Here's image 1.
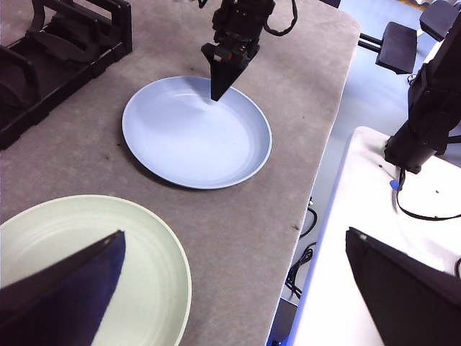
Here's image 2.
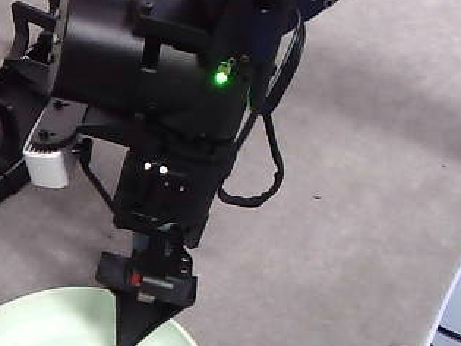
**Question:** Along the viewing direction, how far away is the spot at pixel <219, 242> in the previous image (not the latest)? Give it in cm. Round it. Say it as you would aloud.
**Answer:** thirty-seven centimetres

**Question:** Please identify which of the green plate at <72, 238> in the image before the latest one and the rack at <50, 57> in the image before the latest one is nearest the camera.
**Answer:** the green plate

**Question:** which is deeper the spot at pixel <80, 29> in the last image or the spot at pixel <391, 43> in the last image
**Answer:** the spot at pixel <391, 43> in the last image

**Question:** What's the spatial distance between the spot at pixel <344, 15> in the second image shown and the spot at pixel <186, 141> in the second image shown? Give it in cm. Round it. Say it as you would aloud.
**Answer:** forty-six centimetres

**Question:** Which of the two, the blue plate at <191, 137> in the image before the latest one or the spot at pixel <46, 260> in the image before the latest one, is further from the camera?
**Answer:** the blue plate at <191, 137> in the image before the latest one

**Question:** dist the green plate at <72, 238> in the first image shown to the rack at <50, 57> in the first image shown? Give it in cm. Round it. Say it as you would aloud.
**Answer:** twenty-eight centimetres

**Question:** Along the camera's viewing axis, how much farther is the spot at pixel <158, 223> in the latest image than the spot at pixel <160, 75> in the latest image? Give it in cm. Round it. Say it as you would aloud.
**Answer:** six centimetres

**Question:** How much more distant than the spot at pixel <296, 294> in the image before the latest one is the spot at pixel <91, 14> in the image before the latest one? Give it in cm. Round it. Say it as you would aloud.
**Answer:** thirty-eight centimetres

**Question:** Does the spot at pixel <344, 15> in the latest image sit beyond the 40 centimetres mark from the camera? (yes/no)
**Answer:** yes

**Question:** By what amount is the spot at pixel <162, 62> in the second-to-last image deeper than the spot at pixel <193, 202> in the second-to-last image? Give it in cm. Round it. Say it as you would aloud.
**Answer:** thirteen centimetres

